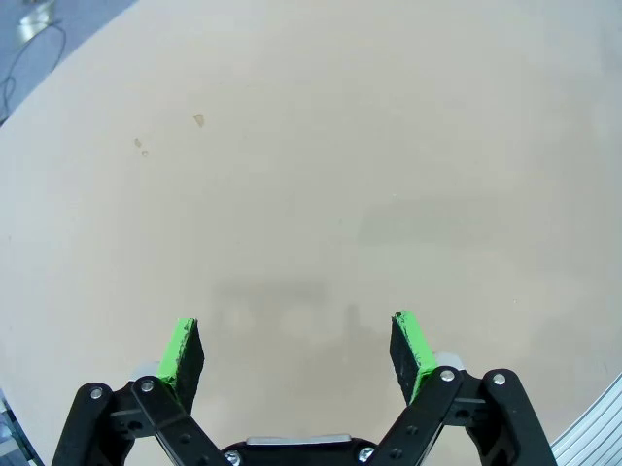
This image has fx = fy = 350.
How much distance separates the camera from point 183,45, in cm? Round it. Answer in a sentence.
The distance between the lens and point 183,45 is 29 cm.

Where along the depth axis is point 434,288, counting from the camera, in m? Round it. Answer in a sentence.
Point 434,288 lies at roughly 0.24 m from the camera.

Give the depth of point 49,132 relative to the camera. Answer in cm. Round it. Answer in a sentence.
Point 49,132 sits 29 cm from the camera.

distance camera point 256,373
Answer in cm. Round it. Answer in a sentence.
Point 256,373 has a depth from the camera of 24 cm.

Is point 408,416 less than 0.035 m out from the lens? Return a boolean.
false

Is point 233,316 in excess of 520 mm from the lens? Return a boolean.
false

